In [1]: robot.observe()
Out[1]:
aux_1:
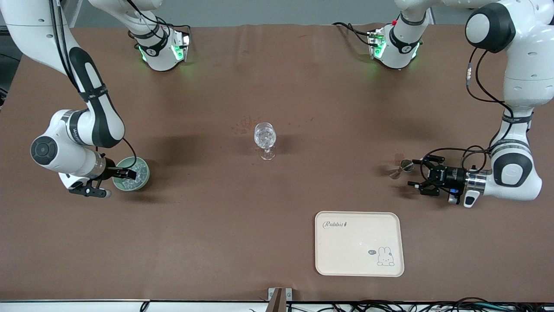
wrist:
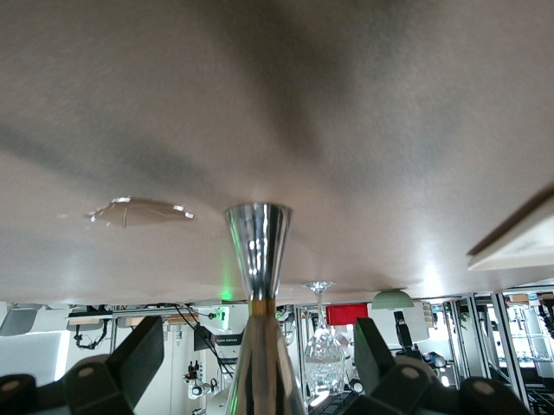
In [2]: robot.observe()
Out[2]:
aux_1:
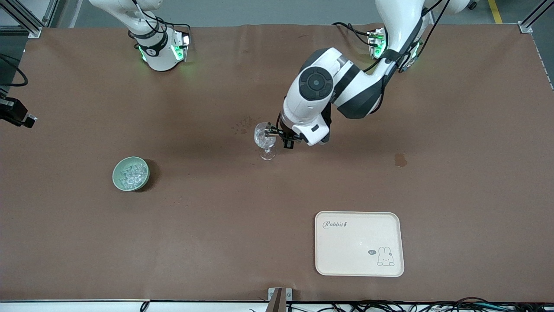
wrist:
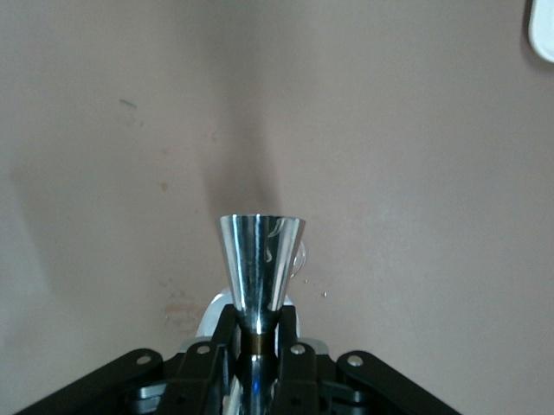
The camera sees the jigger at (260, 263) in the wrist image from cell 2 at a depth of 14 centimeters.
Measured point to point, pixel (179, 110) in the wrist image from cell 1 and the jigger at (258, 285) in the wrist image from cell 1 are 11 centimeters apart.
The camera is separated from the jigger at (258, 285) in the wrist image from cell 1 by 18 centimeters.
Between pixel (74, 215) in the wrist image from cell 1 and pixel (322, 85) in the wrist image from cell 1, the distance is 16 centimeters.
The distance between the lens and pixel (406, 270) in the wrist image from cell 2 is 38 centimeters.
